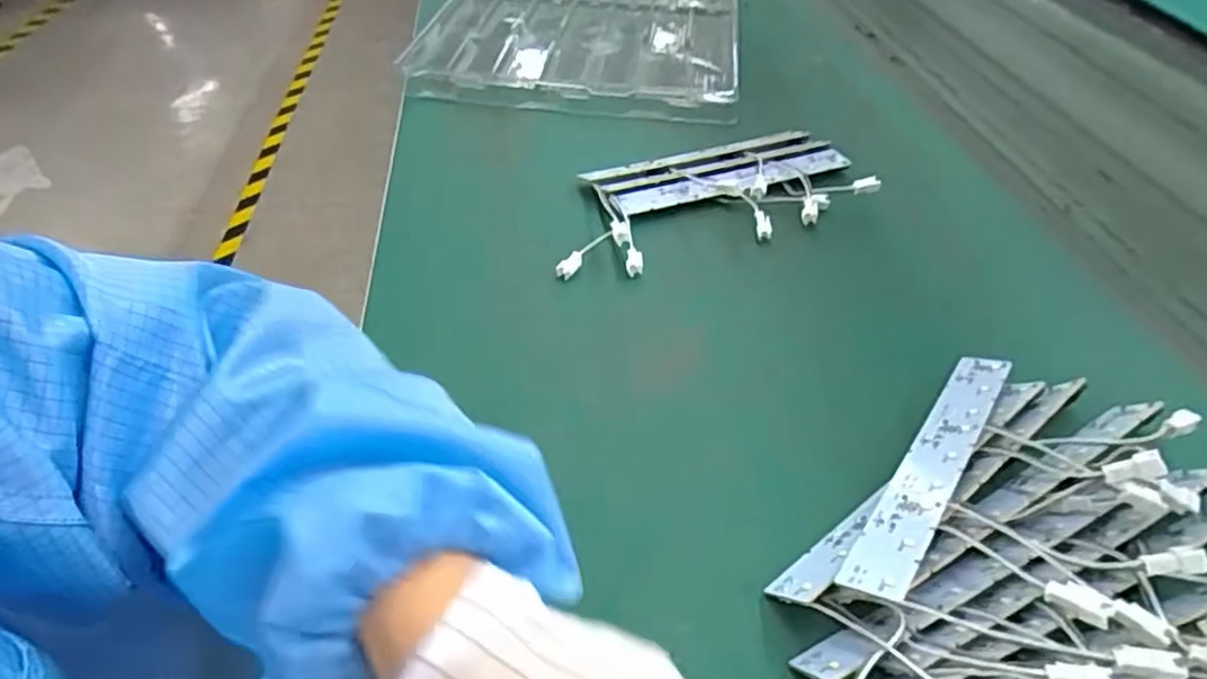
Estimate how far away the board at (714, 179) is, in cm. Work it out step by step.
Endpoints: (614, 200), (846, 159)
True size ≈ 17.8 cm
Apparent size = √((846 - 614)² + (200 - 159)²) = 236 px
Focal length ≈ 700 px
Depth = focal length · true size / apparent size = 700 · 17.8 / 236 = 52.8 cm
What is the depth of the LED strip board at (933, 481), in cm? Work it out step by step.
Endpoints: (983, 359), (865, 596)
True size ≈ 12.3 cm
Apparent size = √((983 - 865)² + (596 - 359)²) = 265 px
Depth = focal length · true size / apparent size = 700 · 12.3 / 265 = 32.5 cm
